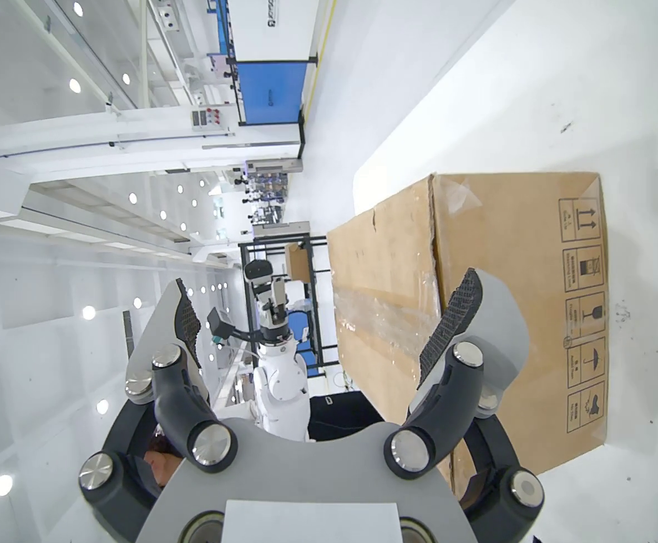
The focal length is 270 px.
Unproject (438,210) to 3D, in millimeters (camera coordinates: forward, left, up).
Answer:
(178, -72, 40)

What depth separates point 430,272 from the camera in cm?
19.1

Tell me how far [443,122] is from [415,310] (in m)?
0.299

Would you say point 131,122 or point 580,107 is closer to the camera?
point 580,107

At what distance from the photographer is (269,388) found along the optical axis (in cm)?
53.2

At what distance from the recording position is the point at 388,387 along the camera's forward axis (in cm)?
29.9

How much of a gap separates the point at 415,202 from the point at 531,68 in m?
0.200

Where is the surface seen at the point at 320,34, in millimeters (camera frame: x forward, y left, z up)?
(3017, 119, 2859)

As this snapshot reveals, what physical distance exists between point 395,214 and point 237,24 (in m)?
3.841

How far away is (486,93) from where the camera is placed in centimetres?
29.1

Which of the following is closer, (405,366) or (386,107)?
(405,366)

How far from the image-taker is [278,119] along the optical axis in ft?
14.839

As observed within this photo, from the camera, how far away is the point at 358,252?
1.127 ft

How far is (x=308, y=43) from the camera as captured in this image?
10.100ft

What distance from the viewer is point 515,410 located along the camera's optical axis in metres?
0.200

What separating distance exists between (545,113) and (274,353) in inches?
20.73

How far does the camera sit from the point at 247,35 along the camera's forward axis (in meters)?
2.876

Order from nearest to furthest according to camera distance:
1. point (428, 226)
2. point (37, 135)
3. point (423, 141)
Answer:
point (428, 226) → point (423, 141) → point (37, 135)

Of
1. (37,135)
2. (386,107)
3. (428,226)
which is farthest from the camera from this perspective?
(37,135)

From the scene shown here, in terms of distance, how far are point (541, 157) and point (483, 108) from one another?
0.327 ft

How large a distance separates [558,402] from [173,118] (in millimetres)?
4988

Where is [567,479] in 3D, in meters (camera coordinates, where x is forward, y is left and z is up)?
(0.252, -0.244, -0.213)

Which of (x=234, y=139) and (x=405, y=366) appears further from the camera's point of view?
(x=234, y=139)
